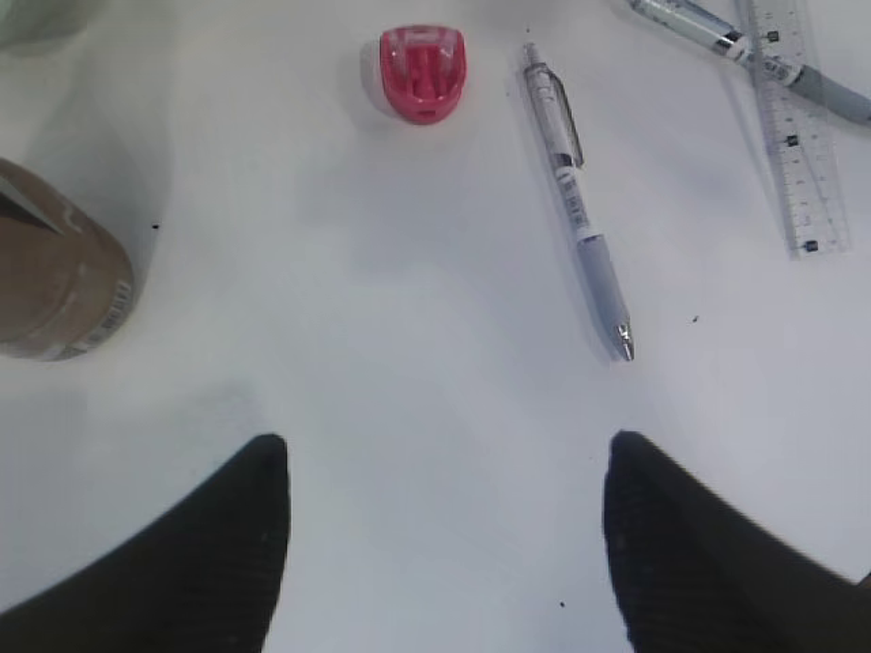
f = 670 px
Query: What is the Euclidean distance from the gripper fingertips to the pink pencil sharpener in centimeters? Format: JSON
Result: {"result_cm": 21.9}
Query: What is the Euclidean distance from the gripper fingertips to the bottle seen at 64,271 in centimeters? Format: JSON
Result: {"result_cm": 15.4}
